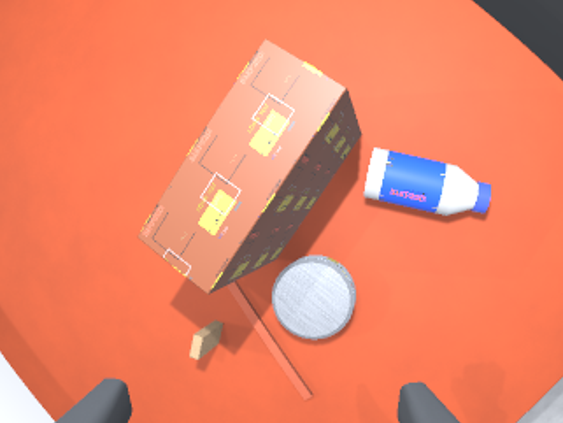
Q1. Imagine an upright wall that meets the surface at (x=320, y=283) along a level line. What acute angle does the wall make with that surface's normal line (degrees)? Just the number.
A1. 0

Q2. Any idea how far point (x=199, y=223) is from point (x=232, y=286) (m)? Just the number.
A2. 0.216

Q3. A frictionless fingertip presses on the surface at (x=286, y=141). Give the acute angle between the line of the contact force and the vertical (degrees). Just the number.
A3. 0

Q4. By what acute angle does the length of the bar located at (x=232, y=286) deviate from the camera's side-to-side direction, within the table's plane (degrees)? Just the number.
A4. 56

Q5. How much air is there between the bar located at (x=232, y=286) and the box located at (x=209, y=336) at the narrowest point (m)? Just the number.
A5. 0.031

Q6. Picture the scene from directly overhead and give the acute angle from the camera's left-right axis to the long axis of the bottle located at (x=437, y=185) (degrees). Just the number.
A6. 13

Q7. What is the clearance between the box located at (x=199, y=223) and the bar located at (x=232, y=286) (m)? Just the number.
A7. 0.036

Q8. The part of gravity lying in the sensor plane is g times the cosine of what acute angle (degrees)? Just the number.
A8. 78

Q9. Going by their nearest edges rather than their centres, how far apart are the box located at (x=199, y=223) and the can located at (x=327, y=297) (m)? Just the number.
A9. 0.015

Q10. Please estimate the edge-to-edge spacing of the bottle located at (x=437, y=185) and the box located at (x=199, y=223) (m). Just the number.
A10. 0.021

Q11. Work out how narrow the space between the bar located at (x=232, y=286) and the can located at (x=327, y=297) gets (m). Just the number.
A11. 0.026

